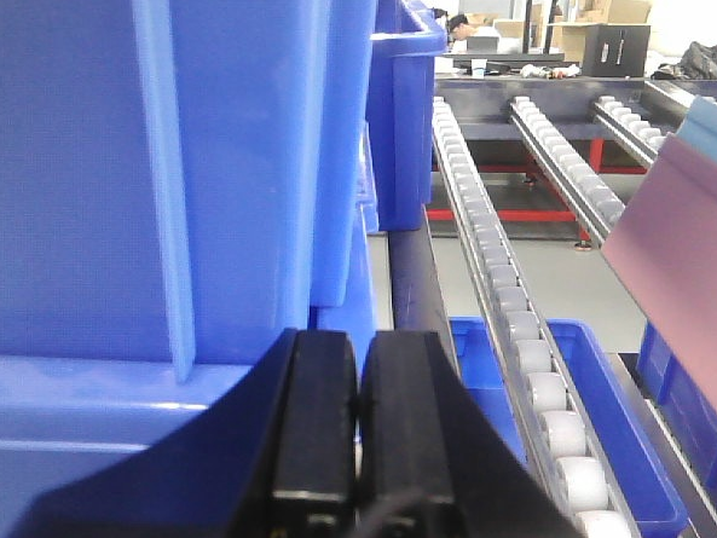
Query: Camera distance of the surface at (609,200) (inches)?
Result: About 24.9 in
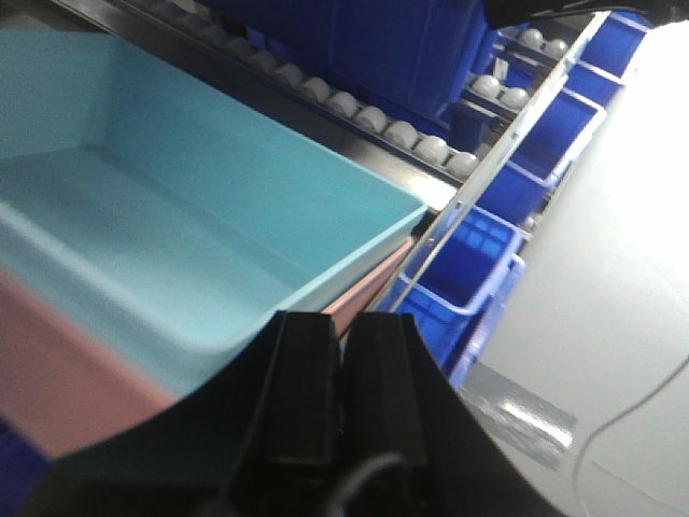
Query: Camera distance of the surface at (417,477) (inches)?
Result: About 2.8 in
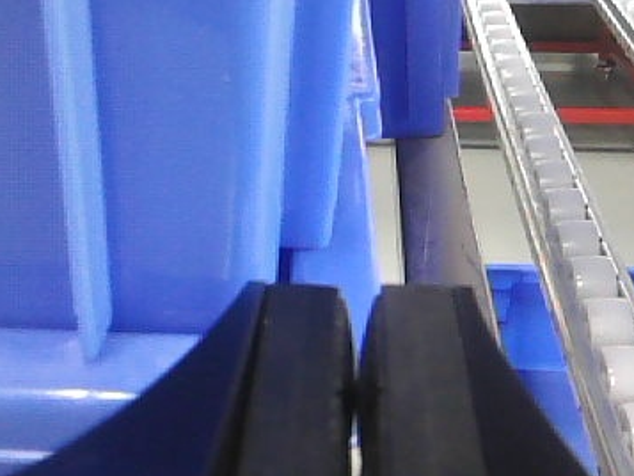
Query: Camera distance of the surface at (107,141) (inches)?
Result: About 6.7 in
